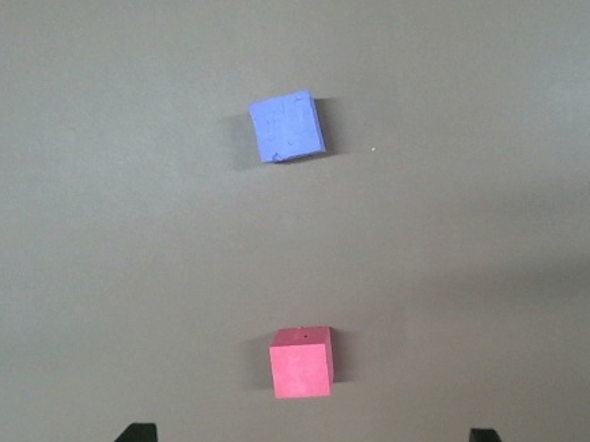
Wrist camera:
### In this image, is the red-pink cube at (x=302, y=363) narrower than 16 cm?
yes

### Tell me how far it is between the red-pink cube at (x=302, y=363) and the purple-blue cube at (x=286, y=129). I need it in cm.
24.1

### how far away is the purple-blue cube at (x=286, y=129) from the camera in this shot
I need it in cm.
51.7

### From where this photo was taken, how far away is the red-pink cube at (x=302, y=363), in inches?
22.0

